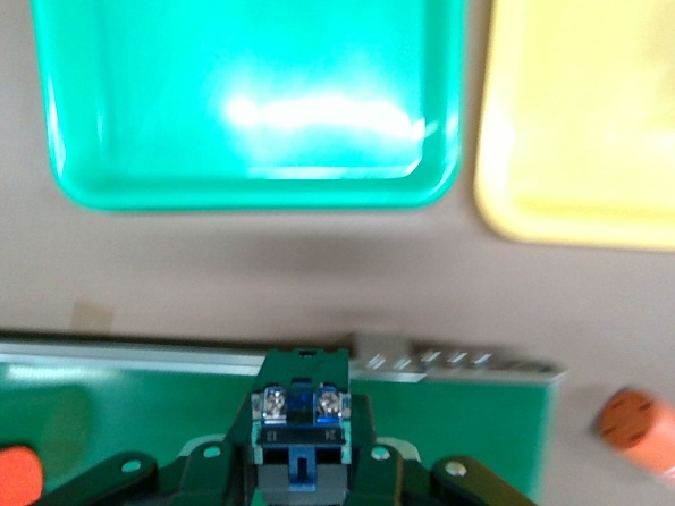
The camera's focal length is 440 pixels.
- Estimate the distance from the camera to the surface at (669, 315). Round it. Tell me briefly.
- Depth: 30 centimeters.
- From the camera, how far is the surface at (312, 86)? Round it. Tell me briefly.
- I'd estimate 28 centimeters.
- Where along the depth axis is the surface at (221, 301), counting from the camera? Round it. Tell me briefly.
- About 31 centimeters.
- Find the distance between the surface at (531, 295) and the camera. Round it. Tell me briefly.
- The camera is 30 centimeters from the surface at (531, 295).
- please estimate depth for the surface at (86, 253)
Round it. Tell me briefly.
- Around 30 centimeters.
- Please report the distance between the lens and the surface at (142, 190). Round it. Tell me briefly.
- 28 centimeters or so.
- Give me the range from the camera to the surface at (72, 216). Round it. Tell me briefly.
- The depth is 30 centimeters.
